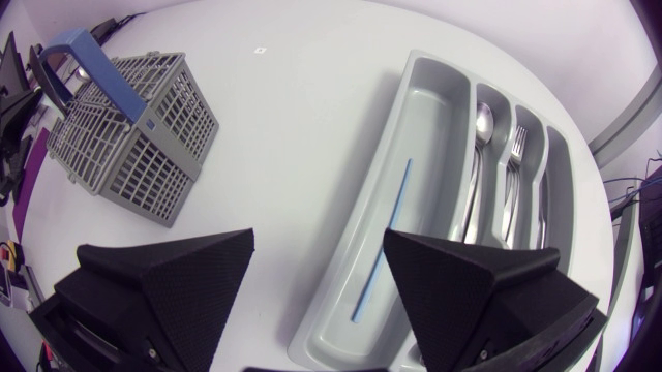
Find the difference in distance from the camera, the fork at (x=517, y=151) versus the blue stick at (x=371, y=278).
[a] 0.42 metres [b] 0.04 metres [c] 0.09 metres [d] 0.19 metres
b
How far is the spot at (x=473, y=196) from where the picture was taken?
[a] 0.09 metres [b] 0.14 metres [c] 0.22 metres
c
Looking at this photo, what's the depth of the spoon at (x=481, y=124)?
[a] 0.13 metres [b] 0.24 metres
b
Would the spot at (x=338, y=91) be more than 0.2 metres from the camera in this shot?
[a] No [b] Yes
b
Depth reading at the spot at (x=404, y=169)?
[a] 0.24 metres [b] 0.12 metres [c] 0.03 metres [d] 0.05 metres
a
